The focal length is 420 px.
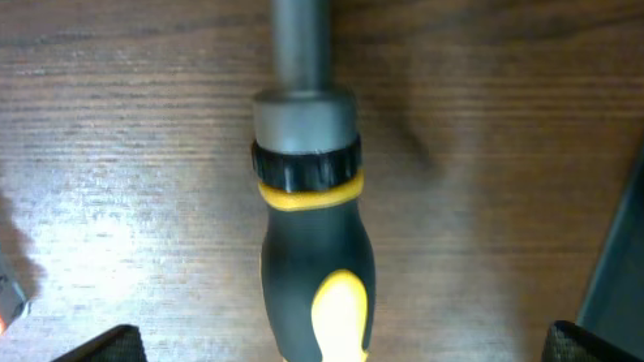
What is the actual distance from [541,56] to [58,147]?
12.3 centimetres

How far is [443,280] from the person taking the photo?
0.13m

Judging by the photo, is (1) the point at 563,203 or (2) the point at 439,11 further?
(1) the point at 563,203

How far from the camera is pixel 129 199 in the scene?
12.2 cm

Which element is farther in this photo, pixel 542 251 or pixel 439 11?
pixel 542 251

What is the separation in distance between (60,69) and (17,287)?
0.08m

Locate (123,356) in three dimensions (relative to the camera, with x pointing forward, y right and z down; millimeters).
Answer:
(88, -41, 36)

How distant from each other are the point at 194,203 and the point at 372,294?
0.184ft

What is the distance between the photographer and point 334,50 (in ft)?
0.32

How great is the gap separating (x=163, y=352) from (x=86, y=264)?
0.04m

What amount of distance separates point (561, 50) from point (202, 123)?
8.7cm

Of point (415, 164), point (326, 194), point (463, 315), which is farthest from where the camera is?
point (463, 315)

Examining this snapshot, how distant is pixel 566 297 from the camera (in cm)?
13.1

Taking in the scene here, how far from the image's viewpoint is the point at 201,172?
11.6 centimetres

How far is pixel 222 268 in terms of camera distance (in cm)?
13.3

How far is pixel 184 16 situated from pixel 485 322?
12.7 centimetres

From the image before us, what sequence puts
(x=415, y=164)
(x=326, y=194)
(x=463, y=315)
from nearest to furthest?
(x=326, y=194)
(x=415, y=164)
(x=463, y=315)

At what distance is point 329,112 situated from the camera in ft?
0.27

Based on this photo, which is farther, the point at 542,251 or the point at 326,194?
the point at 542,251

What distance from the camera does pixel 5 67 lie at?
0.11m

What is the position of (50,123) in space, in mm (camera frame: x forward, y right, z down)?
(112, -69, -15)

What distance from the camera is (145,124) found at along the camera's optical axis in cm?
11.1

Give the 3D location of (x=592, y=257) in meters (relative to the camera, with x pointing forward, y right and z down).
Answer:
(0.122, 0.082, 0.023)
